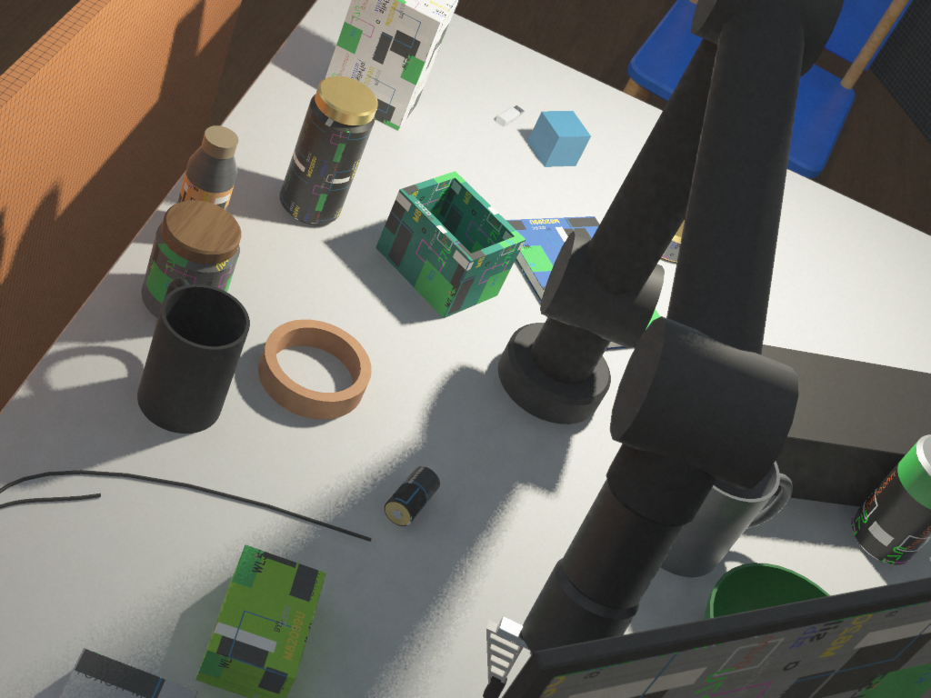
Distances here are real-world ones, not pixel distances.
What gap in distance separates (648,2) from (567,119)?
257.8 cm

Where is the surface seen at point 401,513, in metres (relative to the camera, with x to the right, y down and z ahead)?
(-0.052, 0.134, 1.147)

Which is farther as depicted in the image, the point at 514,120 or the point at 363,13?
the point at 514,120

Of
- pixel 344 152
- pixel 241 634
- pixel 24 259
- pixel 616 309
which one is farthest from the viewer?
pixel 24 259

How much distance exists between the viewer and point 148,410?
114.1 centimetres

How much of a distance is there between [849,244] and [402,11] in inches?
24.50

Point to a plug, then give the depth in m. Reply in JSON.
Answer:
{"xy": [509, 115], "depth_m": 1.615}

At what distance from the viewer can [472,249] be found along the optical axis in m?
1.397

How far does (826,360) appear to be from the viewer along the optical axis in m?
1.376

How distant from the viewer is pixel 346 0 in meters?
1.684

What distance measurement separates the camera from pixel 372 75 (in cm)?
150.5

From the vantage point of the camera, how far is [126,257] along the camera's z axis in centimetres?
126.4

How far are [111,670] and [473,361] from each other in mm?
491

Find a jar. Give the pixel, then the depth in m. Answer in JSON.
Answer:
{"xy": [328, 150], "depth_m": 1.311}

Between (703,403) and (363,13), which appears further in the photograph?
(363,13)

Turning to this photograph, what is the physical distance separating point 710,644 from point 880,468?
2.643ft

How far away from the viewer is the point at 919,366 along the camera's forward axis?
1.569 meters

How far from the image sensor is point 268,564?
1.038m

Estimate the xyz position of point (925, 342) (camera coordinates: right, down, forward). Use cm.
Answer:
(52.4, -0.8, 160.6)
